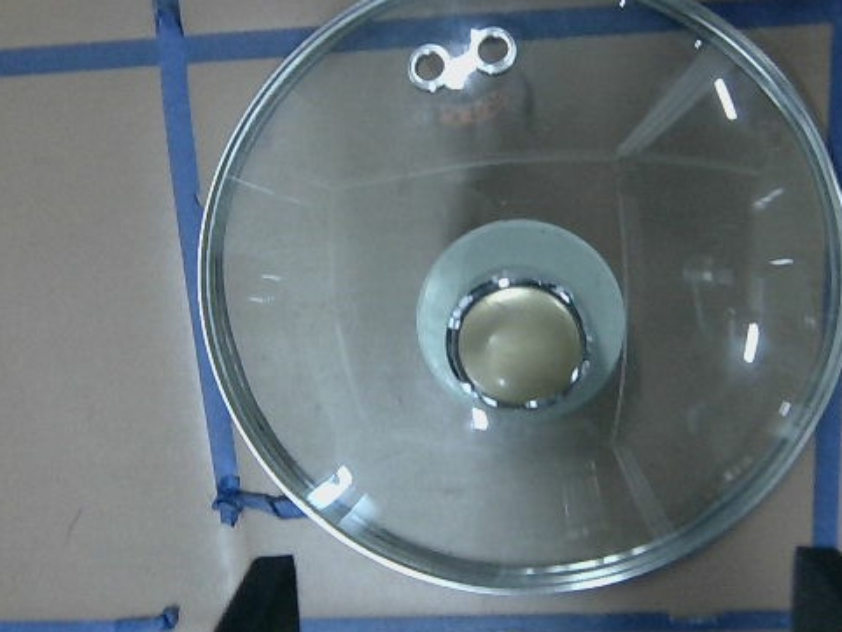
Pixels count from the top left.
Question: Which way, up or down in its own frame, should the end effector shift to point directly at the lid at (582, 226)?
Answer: Shift up.

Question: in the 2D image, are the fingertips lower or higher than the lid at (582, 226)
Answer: In the 2D image, the fingertips appear lower than the lid at (582, 226).

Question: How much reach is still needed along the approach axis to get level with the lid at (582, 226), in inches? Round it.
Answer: Around 7 inches to go.

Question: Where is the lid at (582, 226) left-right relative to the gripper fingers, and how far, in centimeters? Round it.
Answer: Just about 3 centimeters right.

